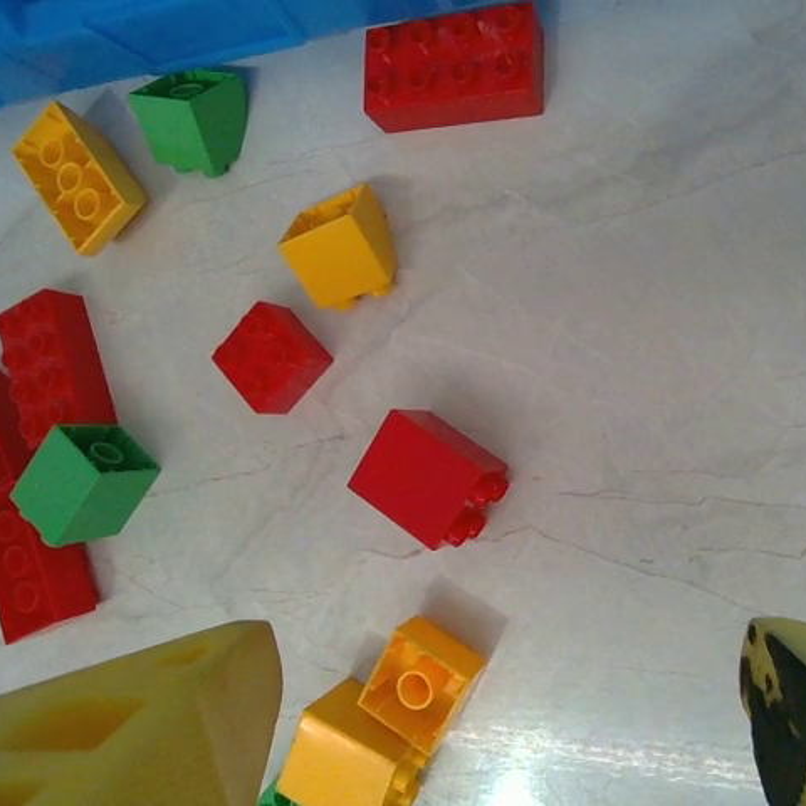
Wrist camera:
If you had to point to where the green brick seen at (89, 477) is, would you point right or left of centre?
left
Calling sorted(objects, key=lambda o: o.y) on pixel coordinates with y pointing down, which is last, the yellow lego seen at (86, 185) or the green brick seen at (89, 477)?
the green brick
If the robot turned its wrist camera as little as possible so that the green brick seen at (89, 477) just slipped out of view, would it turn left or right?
right
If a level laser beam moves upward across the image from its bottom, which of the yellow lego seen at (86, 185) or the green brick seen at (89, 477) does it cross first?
the green brick
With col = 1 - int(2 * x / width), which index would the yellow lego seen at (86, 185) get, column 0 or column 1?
column 1
